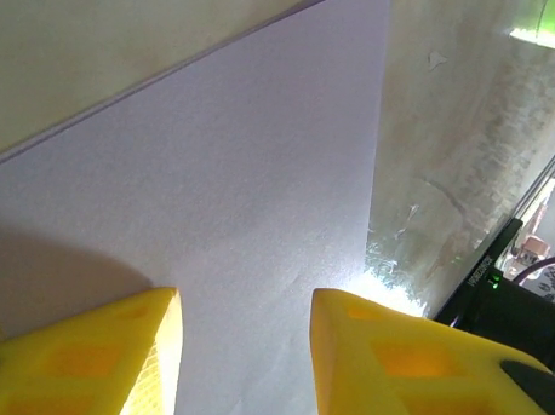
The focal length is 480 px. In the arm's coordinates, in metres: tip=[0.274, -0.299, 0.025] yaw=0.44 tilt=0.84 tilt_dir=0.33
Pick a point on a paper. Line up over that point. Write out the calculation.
Paper: at (216, 184)
Spot straight below the gripper: (203, 279)
Gap right in the image ≈ 0.004 m
Gap up in the image ≈ 0.023 m
Image right, in the arm's axes = (cos(yaw), sin(yaw)) = (cos(0.44), sin(0.44)) = (0.905, 0.426)
Image up, in the arm's axes = (-sin(yaw), cos(yaw)) = (-0.426, 0.905)
Move = gap right × image right + gap up × image up = 0.004 × (0.905, 0.426) + 0.023 × (-0.426, 0.905) = (-0.006, 0.023) m
Target = tip + move = (0.274, -0.299) + (-0.006, 0.023) = (0.268, -0.276) m
Length of the move = √((-0.006)² + 0.023²) = 0.024 m
Lined up before the move (within 0.02 m)? 0.024 ≥ 0.02, so no
